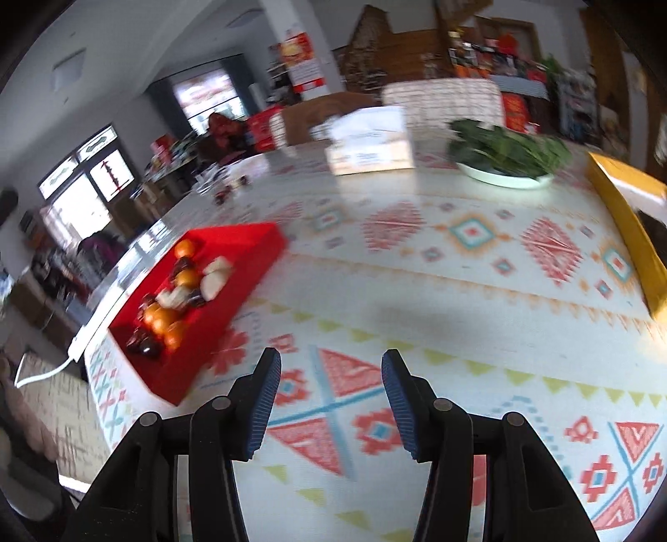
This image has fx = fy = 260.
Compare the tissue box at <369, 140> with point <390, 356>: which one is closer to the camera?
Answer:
point <390, 356>
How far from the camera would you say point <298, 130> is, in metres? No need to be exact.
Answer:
0.90
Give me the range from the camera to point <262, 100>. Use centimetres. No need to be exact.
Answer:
517
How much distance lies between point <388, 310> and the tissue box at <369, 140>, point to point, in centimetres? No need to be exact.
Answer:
31
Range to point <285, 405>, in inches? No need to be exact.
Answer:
7
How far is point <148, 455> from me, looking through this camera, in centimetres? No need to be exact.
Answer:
5
